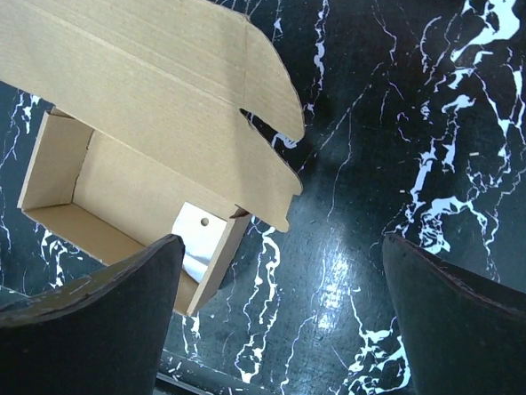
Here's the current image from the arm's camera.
Lateral shift needed to align the end effector with the cardboard seen at (x=148, y=69)?
Answer:
Left: 74 mm
Along the tool's pointing axis, how far past the tip is the cardboard seen at (x=148, y=69)?
Answer:
95 mm
